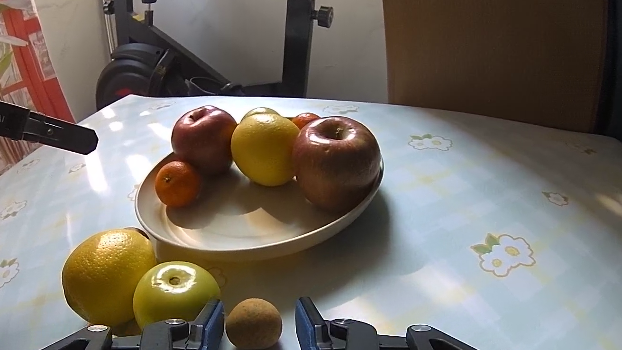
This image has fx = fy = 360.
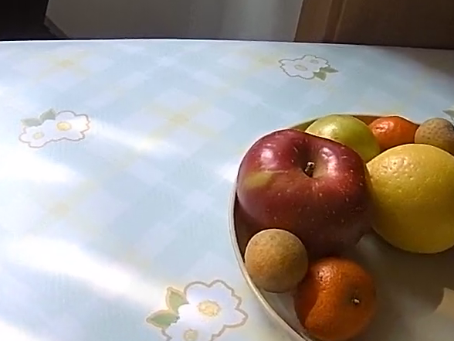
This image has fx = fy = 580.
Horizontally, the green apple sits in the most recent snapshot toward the right.
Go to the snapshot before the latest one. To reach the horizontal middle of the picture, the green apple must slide right.
